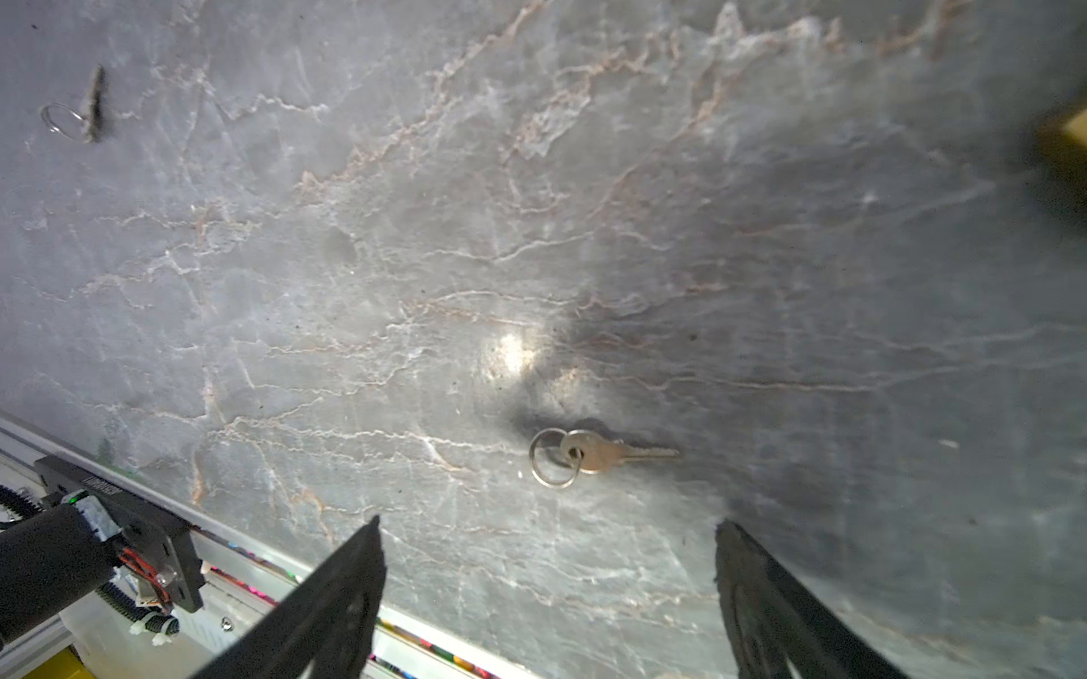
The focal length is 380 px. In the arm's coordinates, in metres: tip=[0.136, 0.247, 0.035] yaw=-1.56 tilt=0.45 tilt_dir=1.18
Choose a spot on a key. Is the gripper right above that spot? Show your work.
Key: pixel (593, 453)
Going straight down, the gripper lands at: (578, 479)
Gap right in the picture ≈ 0.005 m
Gap up in the picture ≈ 0.010 m
Picture right, in the arm's axes = (cos(yaw), sin(yaw)) = (cos(-1.56), sin(-1.56)) = (0.011, -1.000)
Picture up, in the arm's axes = (-sin(yaw), cos(yaw)) = (1.000, 0.011)
Move = gap right × picture right + gap up × picture up = 0.005 × (0.011, -1.000) + 0.010 × (1.000, 0.011) = (0.010, -0.005) m
Goal = tip + move = (0.136, 0.247) + (0.010, -0.005) = (0.146, 0.242) m
Distance to move = √(0.010² + (-0.005)²) = 0.011 m
Lined up (within 0.02 m)? 0.011 < 0.02, so yes
